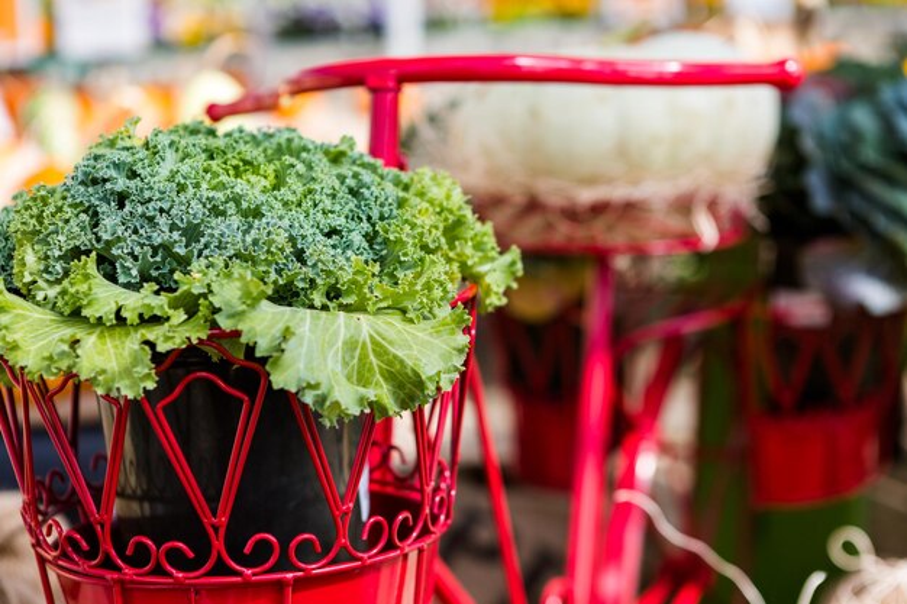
Operator: Width across the black plastic pot near (209, 452), please.
Robot: I'd put it at 16.1 centimetres.
Operator: Which one is farther, camera-wise: the black plastic pot near (209, 452) or the red handlebar near (512, 73)?
Robot: I think the red handlebar.
Operator: Along whichever side is longest, how long is the red handlebar near (512, 73)?
Robot: close to 43.3 centimetres
Operator: Estimate depth: the green leaf near (345, 349).
Robot: Roughly 91.9 centimetres.
